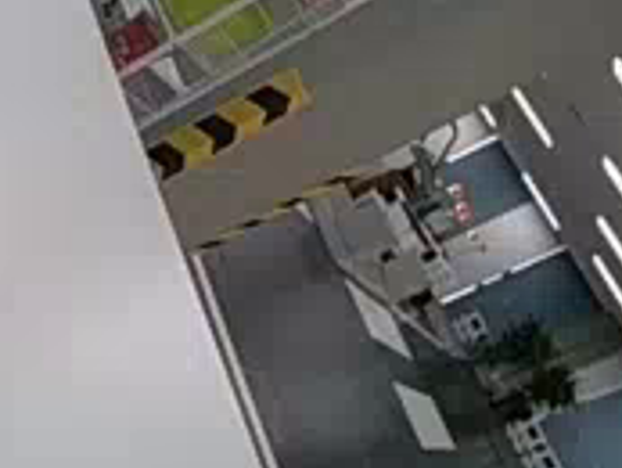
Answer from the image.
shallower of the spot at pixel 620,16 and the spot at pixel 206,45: spot at pixel 206,45
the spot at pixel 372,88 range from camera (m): 2.56
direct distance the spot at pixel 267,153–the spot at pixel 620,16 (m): 1.25
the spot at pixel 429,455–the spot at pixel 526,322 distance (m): 4.62
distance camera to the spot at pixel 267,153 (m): 2.67
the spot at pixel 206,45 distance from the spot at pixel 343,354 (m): 3.74
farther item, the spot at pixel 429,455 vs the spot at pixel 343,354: spot at pixel 429,455
